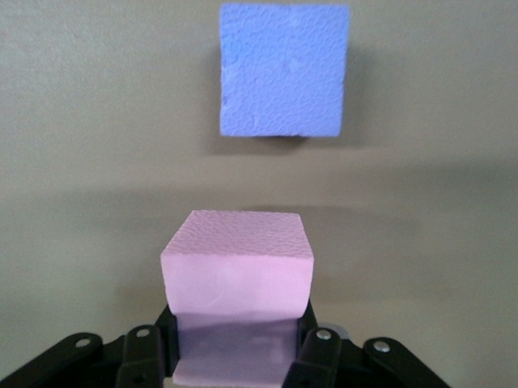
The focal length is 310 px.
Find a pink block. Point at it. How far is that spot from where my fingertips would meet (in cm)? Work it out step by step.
Where the fingertips would meet: at (241, 315), depth: about 16.4 cm
Pink block: at (238, 267), depth: about 11.7 cm
Forward = object depth - fingertip depth = 11.7 - 16.4 = -4.7 cm
Right of the fingertips: about 0.2 cm
Down from the fingertips: about -3.6 cm
Straight-line distance = sqrt(forward^2 + right^2 + down^2) = sqrt((-4.7)^2 + 0.2^2 + (-3.6)^2) = 5.9 cm
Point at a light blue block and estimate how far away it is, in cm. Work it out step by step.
Position in the image: (283, 52)
Edge pixels: (222, 69), (345, 69)
Apparent span = 345 - 222 = 123 px
Real span: about 5.6 cm
Depth = focal length * real span / apparent span = 310 * 5.6 / 123 = 14.1 cm
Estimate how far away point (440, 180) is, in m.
0.216
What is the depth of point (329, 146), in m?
0.210
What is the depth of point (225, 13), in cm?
13.7
